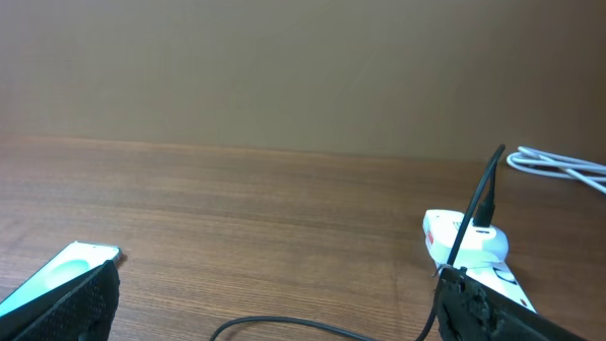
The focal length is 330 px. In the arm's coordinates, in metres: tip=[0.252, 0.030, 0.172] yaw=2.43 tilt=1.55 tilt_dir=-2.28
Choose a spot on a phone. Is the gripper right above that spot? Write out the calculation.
Phone: pixel (81, 257)
Going straight down, the gripper lands: below the image
Error right in the image: about -0.217 m
Error up in the image: about 0.207 m
Image right, in the arm's axes = (cos(yaw), sin(yaw)) = (cos(2.43), sin(2.43)) = (-0.757, 0.653)
Image up, in the arm's axes = (-sin(yaw), cos(yaw)) = (-0.653, -0.757)
Move = error right * image right + error up * image up = -0.217 * (-0.757, 0.653) + 0.207 * (-0.653, -0.757) = (0.029, -0.298) m
Goal = tip + move = (0.252, 0.030) + (0.029, -0.298) = (0.281, -0.268) m
Distance to move = sqrt(0.029^2 + (-0.298)^2) = 0.299 m
Lined up (within 0.02 m)? 0.299 >= 0.02, so no
